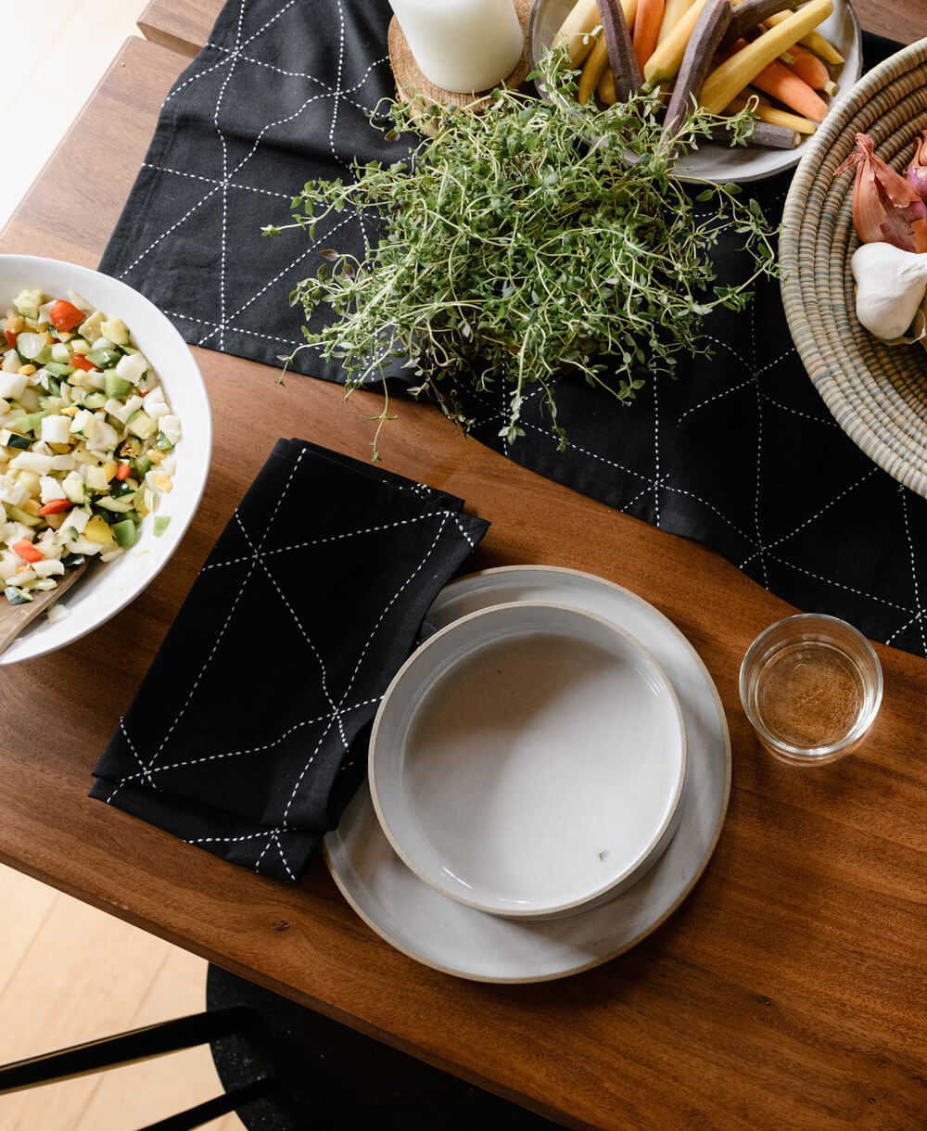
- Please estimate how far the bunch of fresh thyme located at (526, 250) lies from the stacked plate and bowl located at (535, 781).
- Approximately 33.2 centimeters
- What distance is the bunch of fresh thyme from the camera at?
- Approximately 94.0 centimeters
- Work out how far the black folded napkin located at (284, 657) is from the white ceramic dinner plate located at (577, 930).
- Approximately 25.5 centimeters
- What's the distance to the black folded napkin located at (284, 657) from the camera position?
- Approximately 102.6 centimeters
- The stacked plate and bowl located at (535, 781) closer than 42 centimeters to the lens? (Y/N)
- N
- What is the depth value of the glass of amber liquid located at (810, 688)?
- Approximately 101.9 centimeters
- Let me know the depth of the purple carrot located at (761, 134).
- Approximately 102.9 centimeters
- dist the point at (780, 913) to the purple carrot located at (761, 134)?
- Approximately 49.9 centimeters
